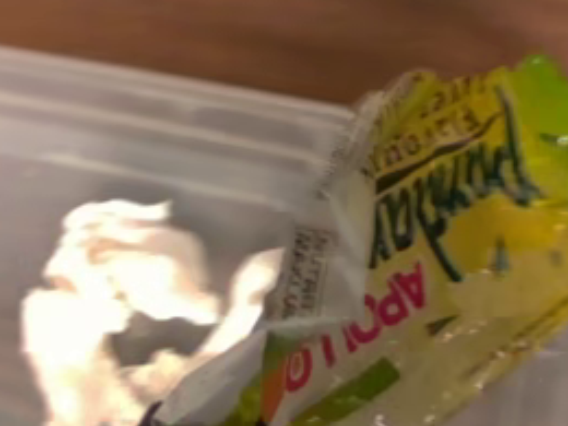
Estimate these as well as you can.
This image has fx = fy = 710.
The real-world distance between pixel (x=145, y=156) and pixel (x=261, y=195) is approximately 2.0 inches.
From where the picture was taken, pixel (x=71, y=7) is about 12.4 inches away.
Measured point to point, pixel (x=71, y=7) and pixel (x=90, y=64) are 1.3 inches apart.
The estimated distance from pixel (x=73, y=16) to pixel (x=31, y=234) is 4.1 inches.
From where the picture was taken, pixel (x=90, y=64) is about 12.1 inches away.
